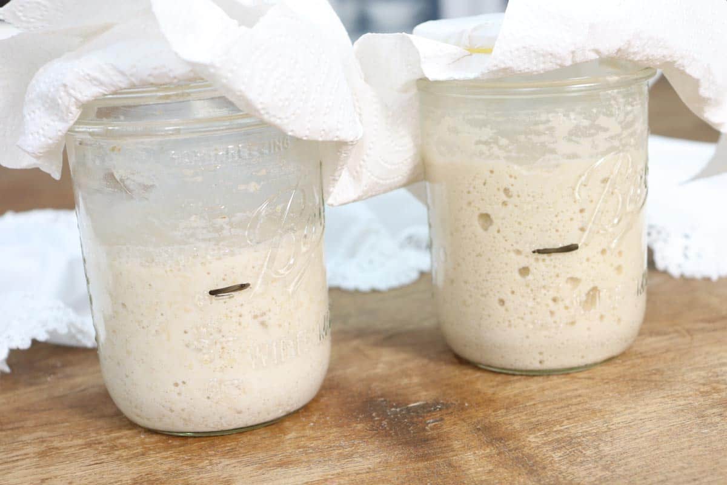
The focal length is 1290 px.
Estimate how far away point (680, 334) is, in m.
0.570
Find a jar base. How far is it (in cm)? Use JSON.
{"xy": [225, 432], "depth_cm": 50.5}
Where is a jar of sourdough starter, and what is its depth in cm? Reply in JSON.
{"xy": [200, 260], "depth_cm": 47.7}
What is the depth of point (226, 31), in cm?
42.5
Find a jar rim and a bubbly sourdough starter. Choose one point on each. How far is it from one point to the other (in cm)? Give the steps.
Jar rim: at (547, 80), depth ≈ 50.2 cm
Bubbly sourdough starter: at (211, 334), depth ≈ 48.7 cm
Offset in the image plane ≈ 16.1 cm
Depth offset = 50.2 - 48.7 = 1.5 cm
Total distance = √(offset in the image plane² + depth offset²) = √(16.1² + 1.5²) = 16.2 cm
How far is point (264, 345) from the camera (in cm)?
49.6
